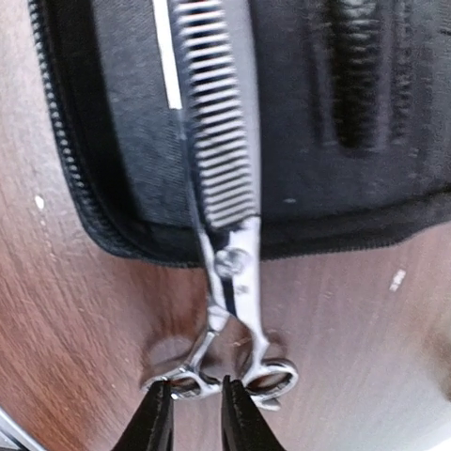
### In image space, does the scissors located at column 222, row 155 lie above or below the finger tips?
The scissors located at column 222, row 155 appears above the finger tips in the photo.

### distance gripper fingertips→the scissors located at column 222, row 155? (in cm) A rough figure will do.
My estimate: 7 centimeters.

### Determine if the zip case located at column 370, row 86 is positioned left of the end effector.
no

